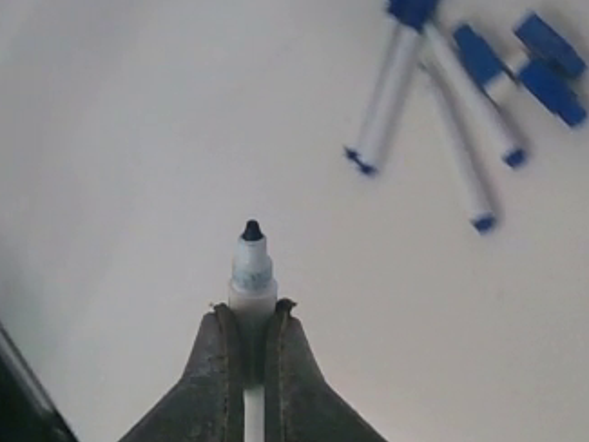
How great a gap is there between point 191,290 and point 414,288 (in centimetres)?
13.8

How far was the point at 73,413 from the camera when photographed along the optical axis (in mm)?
479

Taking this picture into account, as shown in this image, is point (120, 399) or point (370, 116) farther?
point (120, 399)

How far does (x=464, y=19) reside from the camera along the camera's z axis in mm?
364

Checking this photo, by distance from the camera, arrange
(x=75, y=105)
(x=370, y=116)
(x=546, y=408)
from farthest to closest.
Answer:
1. (x=75, y=105)
2. (x=370, y=116)
3. (x=546, y=408)

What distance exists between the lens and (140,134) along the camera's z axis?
1.582ft

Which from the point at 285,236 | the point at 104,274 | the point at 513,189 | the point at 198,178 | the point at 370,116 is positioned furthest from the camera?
the point at 104,274

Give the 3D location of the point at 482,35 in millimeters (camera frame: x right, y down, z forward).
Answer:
(85, -84, 358)

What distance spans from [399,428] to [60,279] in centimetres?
26.0

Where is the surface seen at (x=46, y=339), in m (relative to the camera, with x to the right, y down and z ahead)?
(-0.163, 0.078, 0.505)

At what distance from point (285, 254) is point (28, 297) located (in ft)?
0.71

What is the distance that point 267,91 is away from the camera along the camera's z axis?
427 mm

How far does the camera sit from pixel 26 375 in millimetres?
512

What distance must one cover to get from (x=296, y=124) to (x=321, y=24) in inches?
2.12

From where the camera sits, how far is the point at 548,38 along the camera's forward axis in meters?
0.33

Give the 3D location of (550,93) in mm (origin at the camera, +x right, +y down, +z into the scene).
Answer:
(104, -52, 324)

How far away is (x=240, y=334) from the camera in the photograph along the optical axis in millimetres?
130

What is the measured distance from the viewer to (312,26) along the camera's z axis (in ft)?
1.37

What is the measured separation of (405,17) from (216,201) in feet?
0.47

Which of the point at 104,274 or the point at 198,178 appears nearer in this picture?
the point at 198,178

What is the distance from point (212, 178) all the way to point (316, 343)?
116mm

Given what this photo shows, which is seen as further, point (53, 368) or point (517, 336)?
point (53, 368)

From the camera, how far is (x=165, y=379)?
1.434 ft
